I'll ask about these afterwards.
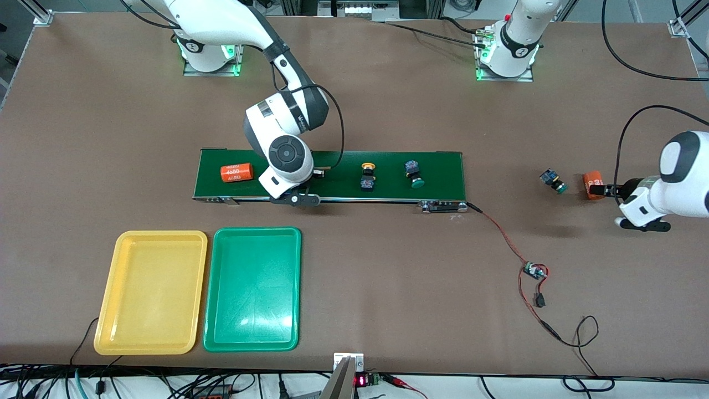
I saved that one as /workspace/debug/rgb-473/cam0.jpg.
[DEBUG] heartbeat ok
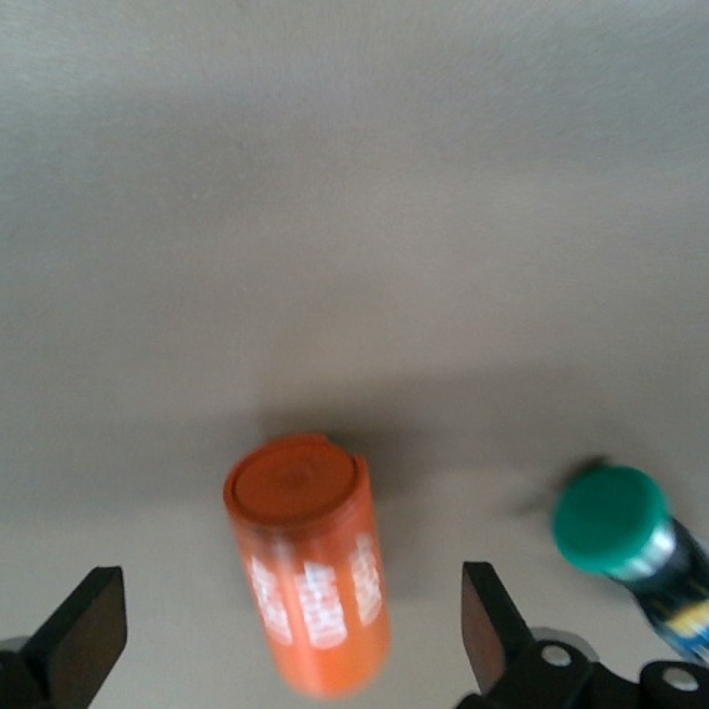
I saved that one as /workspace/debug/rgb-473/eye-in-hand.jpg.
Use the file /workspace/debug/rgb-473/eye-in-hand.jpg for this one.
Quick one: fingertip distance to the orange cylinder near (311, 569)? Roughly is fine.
The Euclidean distance from the gripper fingertips to the orange cylinder near (311, 569) is 5 mm.

